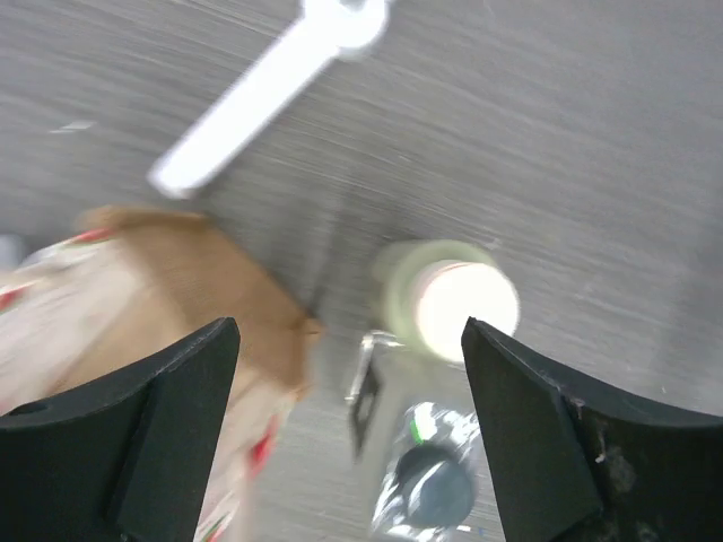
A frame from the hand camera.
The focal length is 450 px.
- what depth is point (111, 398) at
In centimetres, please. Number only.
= 8.2
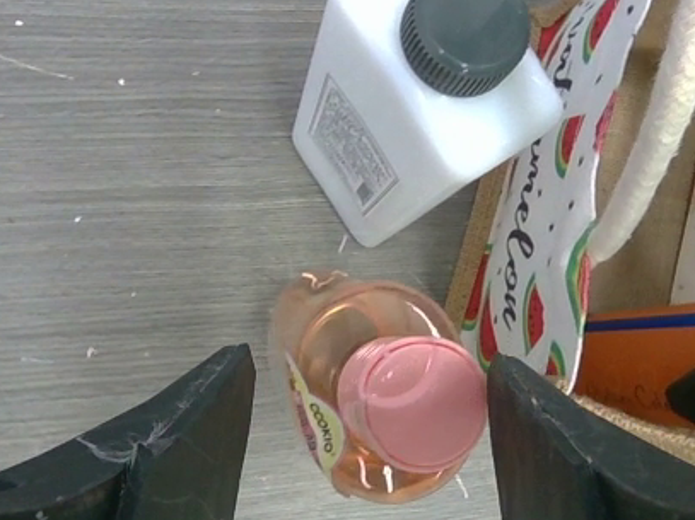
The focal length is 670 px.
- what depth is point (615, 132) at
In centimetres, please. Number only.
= 38.7
